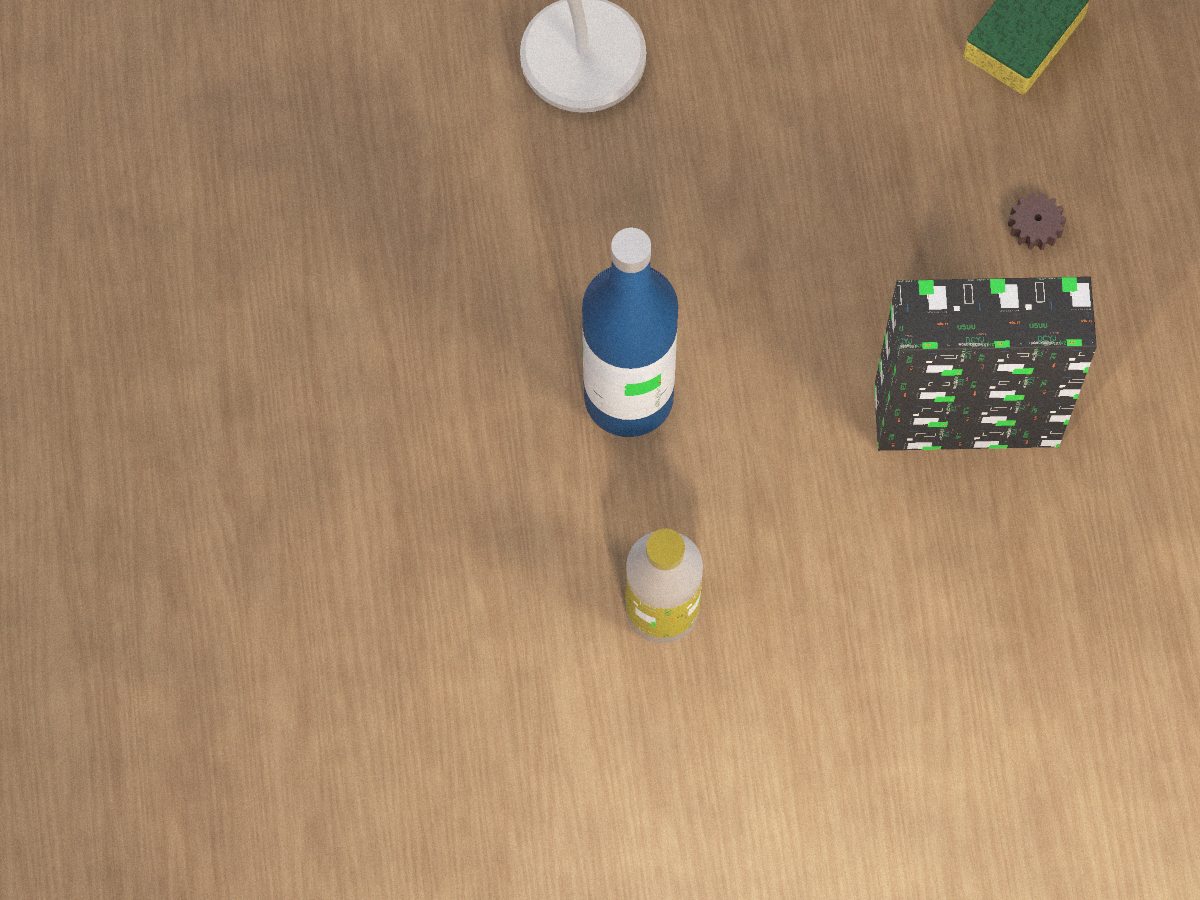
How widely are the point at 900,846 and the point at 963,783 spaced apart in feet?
0.24

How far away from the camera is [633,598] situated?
2.46 meters

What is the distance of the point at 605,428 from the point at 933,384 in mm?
297

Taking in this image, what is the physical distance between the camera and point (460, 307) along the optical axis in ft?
8.66

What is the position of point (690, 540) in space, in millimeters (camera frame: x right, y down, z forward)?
(72, 72, 2450)

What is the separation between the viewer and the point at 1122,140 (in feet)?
8.85

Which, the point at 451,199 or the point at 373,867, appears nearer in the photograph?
the point at 373,867

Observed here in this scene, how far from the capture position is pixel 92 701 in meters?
2.52

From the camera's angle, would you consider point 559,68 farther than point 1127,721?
Yes

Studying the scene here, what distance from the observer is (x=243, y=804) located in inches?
97.85

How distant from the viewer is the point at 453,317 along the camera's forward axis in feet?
8.65

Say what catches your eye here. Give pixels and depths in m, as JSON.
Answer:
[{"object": "box", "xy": [983, 362], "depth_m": 2.416}]

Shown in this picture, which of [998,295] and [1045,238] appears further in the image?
[1045,238]

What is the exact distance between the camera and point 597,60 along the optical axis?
270.5 centimetres

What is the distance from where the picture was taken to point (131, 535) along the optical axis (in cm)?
256.8

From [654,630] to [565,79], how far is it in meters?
0.51

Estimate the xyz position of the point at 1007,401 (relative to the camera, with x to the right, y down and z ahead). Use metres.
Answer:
(0.329, -0.039, 2.493)

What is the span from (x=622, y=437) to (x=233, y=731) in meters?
0.41
